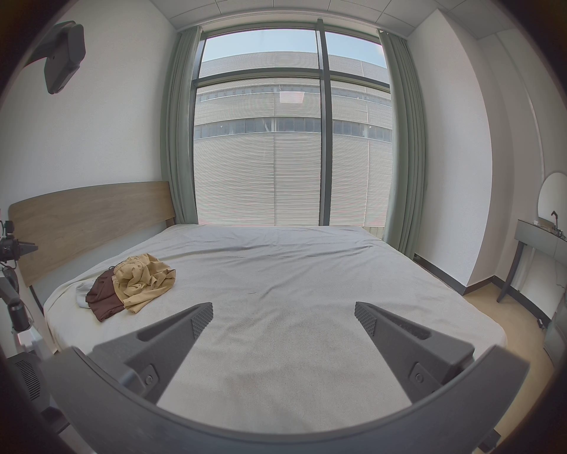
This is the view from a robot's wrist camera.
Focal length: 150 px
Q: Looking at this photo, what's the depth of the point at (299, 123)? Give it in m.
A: Somewhere near 1.38 m.
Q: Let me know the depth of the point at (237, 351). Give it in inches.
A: Somewhere near 12 in.
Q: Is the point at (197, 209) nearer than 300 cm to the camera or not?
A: yes
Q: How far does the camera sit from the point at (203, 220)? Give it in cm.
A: It's about 160 cm away.
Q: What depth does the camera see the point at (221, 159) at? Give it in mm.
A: 1459 mm or so.
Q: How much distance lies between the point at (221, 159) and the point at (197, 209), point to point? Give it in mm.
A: That's roughly 608 mm.
